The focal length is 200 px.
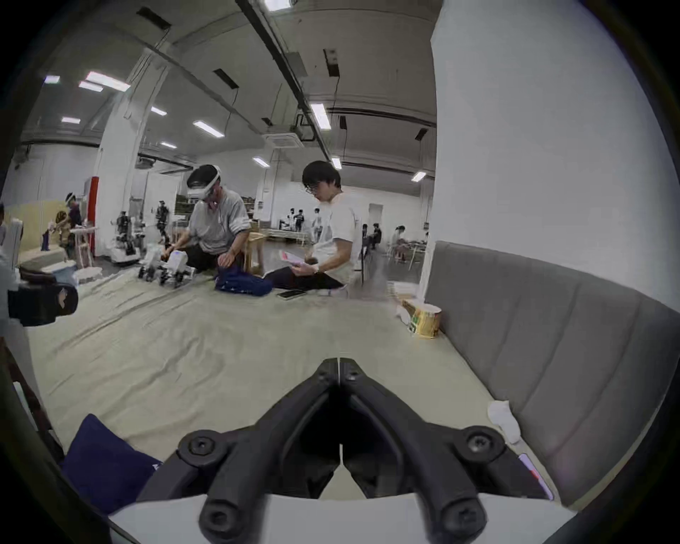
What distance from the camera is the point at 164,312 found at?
565mm

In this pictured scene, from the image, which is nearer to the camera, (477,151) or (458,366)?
(458,366)

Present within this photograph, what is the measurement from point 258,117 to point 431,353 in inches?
367.17

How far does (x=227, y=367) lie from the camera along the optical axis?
0.41 meters

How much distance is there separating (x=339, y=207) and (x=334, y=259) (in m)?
0.32

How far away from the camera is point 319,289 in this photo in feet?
4.00

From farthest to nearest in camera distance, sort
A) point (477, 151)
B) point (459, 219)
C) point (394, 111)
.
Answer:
point (394, 111) > point (459, 219) > point (477, 151)

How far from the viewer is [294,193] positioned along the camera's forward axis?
8.44m

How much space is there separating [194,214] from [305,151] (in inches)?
332.60

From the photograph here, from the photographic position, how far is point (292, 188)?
8.39 meters

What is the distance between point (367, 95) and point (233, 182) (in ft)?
23.97

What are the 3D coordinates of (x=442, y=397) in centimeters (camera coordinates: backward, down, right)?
(-40.3, 31.4, 25.9)

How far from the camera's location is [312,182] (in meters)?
1.19

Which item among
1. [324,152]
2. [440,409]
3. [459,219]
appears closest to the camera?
[440,409]

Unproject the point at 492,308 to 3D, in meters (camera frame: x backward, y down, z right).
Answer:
(-0.482, 0.107, 0.452)

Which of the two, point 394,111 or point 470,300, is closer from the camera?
point 470,300

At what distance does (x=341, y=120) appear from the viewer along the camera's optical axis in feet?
21.43

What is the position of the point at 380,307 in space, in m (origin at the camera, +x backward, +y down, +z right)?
(-1.007, 0.177, 0.207)

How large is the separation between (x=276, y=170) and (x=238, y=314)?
30.484ft

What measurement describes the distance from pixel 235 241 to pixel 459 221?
139.5 cm

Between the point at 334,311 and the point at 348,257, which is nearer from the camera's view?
the point at 334,311

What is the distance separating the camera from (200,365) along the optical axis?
0.39m

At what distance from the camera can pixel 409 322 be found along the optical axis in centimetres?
81.7
